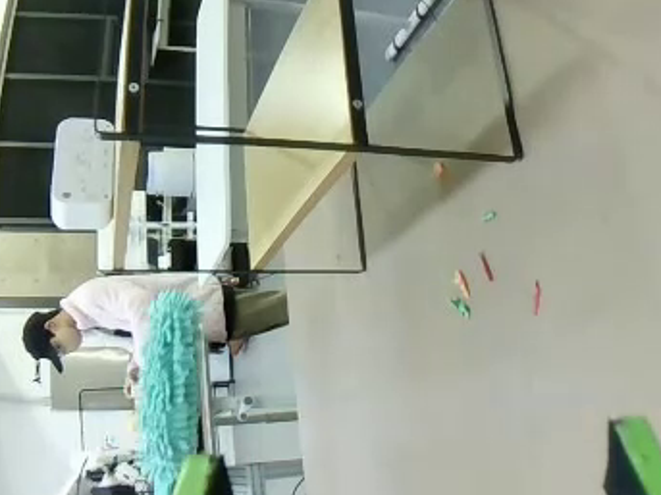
What's the range from the camera to the point at (295,297)? Answer in millimeters. Digits only.
=> 1277
Which is closer to the camera if you compare the point at (172,20) and the point at (180,416)?
=> point at (180,416)
Please give distance of the point at (546,114) from the point at (295,297). Answer in millimeters. Digits only.
=> 785
Depth estimate for the point at (432,31), please. Answer in millimeters. Digits only.
=> 760
I'd like the distance from the camera to the point at (338,420). Answer in millimeters. Digits only.
=> 1067
Which is nearer in depth, the point at (546,114) or the point at (440,137)?
=> point at (546,114)
